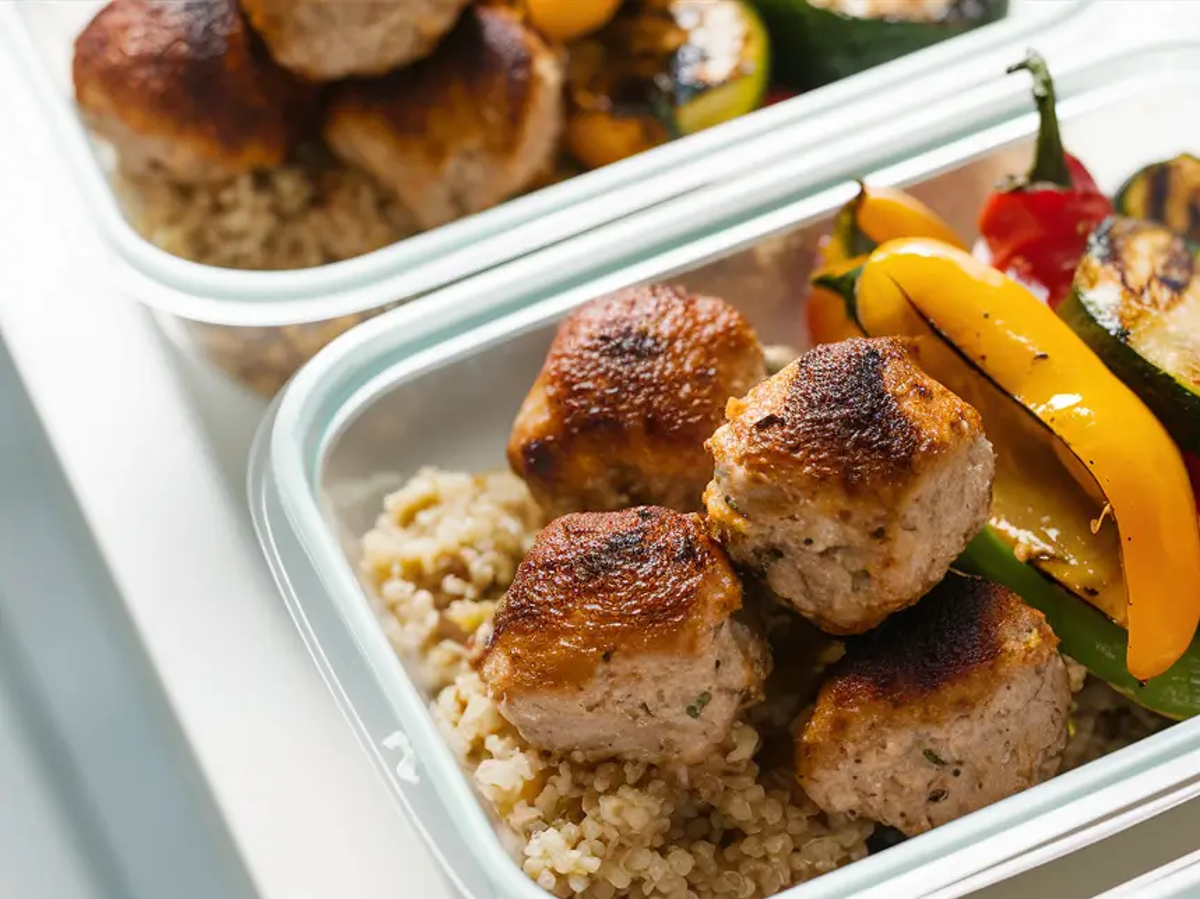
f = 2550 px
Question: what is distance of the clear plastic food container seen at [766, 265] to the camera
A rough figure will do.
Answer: around 41cm

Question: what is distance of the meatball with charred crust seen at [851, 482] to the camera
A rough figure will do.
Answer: around 34cm

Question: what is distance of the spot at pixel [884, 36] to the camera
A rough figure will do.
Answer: around 43cm

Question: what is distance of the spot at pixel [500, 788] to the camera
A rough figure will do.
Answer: around 35cm

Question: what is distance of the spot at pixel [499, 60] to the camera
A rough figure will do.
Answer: around 41cm

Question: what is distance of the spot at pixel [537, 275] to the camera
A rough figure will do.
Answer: around 39cm

